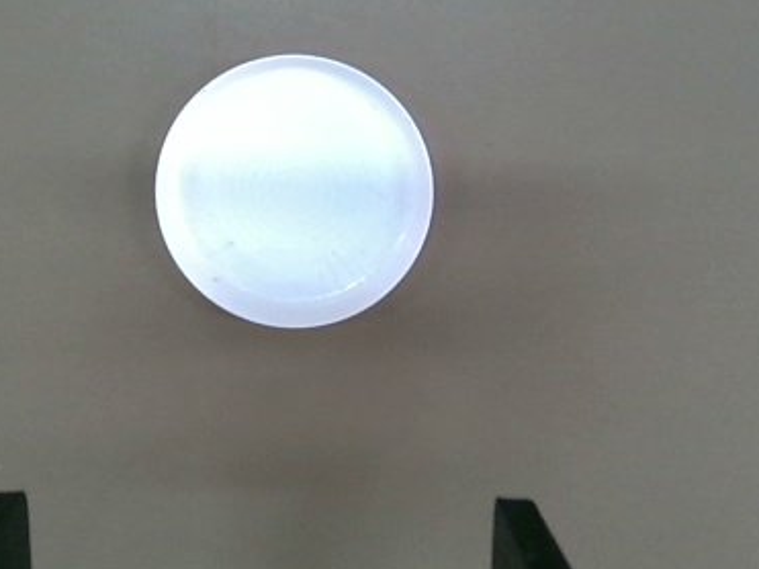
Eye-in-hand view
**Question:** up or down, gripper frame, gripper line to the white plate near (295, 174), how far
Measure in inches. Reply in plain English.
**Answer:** The up/down move of the end effector in its own frame that lines it up with the white plate near (295, 174) is 2.0 inches up.

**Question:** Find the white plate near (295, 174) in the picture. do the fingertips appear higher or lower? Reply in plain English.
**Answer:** The fingertips are lower in the picture.

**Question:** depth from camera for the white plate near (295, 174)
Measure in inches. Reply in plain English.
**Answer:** Along the camera's viewing axis, the white plate near (295, 174) is 21.3 inches out.

